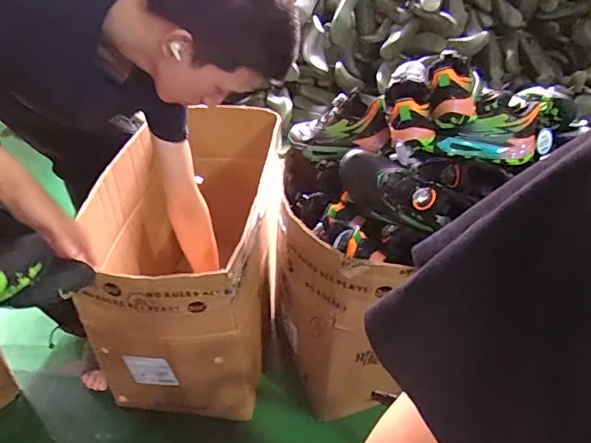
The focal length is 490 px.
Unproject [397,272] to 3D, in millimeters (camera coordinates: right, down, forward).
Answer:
(175, 87, 838)

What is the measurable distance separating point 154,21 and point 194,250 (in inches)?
19.97

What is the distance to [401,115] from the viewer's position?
856 mm

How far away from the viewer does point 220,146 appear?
4.651ft

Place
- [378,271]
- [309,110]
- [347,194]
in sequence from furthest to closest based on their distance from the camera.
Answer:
[309,110] → [347,194] → [378,271]

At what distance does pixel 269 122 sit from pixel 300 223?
1.851 ft

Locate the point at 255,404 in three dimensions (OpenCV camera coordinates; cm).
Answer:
(-9.3, 42.4, 113.1)

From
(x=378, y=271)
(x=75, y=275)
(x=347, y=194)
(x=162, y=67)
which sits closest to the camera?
(x=75, y=275)

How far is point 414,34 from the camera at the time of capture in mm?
2264

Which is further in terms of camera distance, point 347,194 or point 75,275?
point 347,194

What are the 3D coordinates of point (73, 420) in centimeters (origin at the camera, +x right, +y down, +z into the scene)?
(-52.1, 46.8, 114.8)

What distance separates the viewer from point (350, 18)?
234.6cm

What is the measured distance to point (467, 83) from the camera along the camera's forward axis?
86.8cm

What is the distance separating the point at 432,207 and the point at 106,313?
0.630 meters

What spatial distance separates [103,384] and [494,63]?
2294 mm

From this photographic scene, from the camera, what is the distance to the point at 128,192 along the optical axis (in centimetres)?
125.3

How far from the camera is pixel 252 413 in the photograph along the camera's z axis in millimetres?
1148

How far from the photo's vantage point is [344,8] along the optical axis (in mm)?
2335

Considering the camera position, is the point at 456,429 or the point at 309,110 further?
the point at 309,110

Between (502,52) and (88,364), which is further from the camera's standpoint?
(502,52)

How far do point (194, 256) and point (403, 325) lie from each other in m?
0.910

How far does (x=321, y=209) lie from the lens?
0.979 metres

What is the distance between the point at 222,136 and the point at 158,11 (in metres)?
0.697
